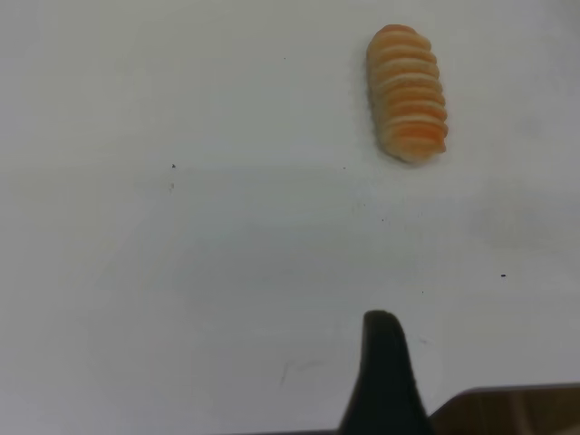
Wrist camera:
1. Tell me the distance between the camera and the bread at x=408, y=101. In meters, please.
0.484
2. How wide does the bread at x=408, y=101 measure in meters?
0.064
